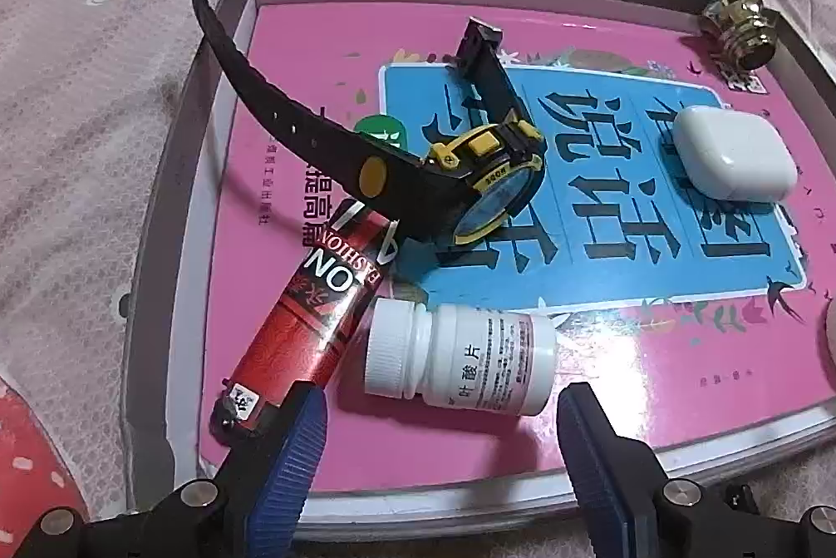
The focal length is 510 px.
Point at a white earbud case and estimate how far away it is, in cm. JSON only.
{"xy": [732, 152], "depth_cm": 17.9}
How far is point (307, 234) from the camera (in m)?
0.16
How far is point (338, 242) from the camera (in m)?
0.15
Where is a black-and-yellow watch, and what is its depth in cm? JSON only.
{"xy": [479, 180], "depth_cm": 13.0}
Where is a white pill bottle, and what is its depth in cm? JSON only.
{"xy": [459, 360], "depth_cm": 12.0}
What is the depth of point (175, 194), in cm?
13.9
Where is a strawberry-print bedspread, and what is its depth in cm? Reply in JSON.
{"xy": [39, 38], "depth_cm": 18.3}
